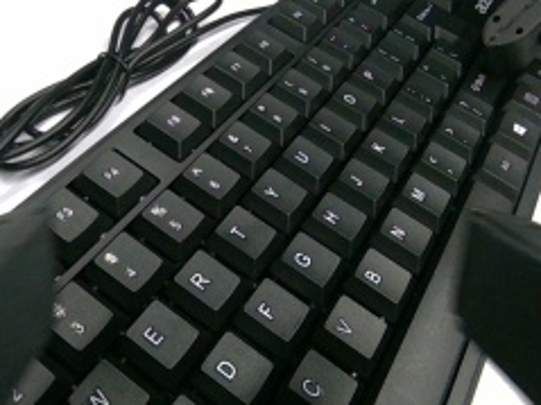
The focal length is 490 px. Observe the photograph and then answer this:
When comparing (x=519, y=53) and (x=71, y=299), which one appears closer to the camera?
(x=71, y=299)

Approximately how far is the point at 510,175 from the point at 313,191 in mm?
76

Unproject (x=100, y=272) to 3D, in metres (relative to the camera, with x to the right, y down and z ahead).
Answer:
(-0.044, 0.018, 0.122)

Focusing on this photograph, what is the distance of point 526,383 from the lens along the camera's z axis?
0.078 meters

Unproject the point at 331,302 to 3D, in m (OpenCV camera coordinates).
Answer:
(0.017, 0.028, 0.141)

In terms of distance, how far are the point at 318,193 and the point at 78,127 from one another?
8.4cm

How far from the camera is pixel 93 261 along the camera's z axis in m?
0.123

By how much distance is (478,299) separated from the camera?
3.38 inches

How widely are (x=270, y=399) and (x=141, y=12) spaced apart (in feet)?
0.544

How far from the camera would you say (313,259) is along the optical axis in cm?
14.1

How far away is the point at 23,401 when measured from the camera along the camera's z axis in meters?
0.100

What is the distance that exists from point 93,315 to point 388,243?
3.46 inches

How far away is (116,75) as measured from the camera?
0.179 m

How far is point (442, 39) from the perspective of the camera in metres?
0.228

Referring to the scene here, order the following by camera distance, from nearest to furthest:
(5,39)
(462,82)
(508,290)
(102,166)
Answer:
1. (508,290)
2. (102,166)
3. (5,39)
4. (462,82)

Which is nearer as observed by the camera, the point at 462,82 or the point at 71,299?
the point at 71,299

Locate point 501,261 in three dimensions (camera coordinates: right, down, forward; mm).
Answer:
(35, 9, 80)

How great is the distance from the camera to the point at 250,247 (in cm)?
13.8

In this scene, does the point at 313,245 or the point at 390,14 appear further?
the point at 390,14

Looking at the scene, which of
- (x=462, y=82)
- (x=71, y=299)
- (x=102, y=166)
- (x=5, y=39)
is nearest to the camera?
(x=71, y=299)

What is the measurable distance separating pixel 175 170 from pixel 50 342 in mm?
62

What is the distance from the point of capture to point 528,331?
7.6cm
